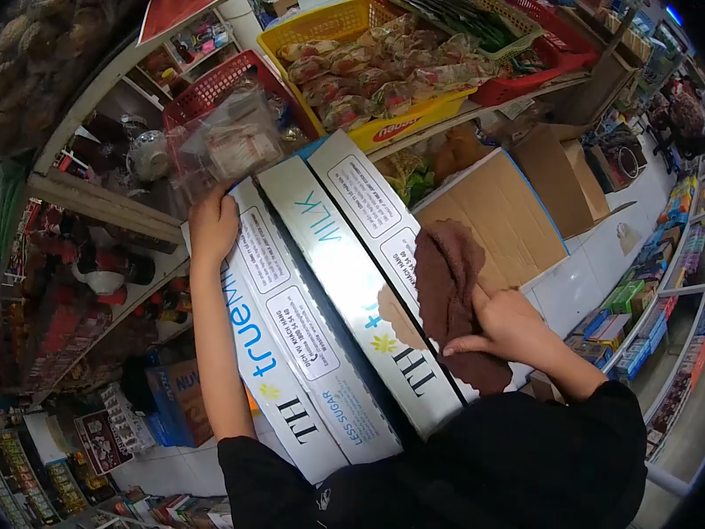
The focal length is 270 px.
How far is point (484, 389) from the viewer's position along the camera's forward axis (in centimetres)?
27.7

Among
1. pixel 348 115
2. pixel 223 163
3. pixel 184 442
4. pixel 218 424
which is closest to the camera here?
pixel 218 424

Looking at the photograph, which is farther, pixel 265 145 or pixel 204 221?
pixel 265 145

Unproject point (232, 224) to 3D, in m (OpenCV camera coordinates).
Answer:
(-0.142, -0.048, 0.299)

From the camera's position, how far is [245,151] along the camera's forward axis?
37.8cm

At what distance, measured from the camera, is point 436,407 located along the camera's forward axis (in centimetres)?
27.5

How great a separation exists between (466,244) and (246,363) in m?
0.289

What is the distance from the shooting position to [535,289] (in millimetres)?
1233

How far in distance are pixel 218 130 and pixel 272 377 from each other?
15.02 inches

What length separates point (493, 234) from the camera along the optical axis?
55.8 centimetres

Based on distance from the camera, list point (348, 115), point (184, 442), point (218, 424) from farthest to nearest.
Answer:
point (184, 442) → point (348, 115) → point (218, 424)

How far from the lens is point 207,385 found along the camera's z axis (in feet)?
0.870

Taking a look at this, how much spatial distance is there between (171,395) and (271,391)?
0.601 metres

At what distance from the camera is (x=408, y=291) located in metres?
0.306

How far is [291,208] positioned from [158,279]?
1.255ft

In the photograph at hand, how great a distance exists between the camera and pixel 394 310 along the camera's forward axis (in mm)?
299

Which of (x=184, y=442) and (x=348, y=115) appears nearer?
(x=348, y=115)

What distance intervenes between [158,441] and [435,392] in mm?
1185

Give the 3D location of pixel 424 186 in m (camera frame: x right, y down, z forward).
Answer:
(0.196, -0.208, 0.696)

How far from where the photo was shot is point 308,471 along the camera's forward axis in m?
0.267

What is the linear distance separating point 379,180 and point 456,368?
0.790 feet

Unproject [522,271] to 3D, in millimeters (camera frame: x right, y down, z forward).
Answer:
(386, 14, 531)

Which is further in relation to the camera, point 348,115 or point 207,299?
point 348,115
